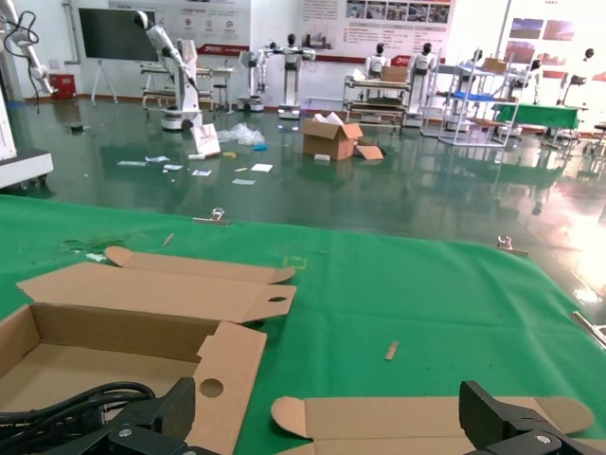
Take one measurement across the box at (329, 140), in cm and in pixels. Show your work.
Real size ≈ 55.7 cm
Endpoints: (304, 138), (354, 142)
Size in the image = √((354 - 304)² + (142 - 138)²) = 50 px
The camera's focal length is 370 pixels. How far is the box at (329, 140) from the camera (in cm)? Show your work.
Distance = focal length · real size / size in the image = 370 · 55.7 / 50 = 412.2 cm
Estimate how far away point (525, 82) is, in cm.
469.0
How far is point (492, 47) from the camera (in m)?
5.10
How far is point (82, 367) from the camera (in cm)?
38.9
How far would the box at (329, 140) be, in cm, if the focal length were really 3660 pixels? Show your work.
Distance = focal length · real size / size in the image = 3660 · 55.7 / 50 = 4077.2 cm
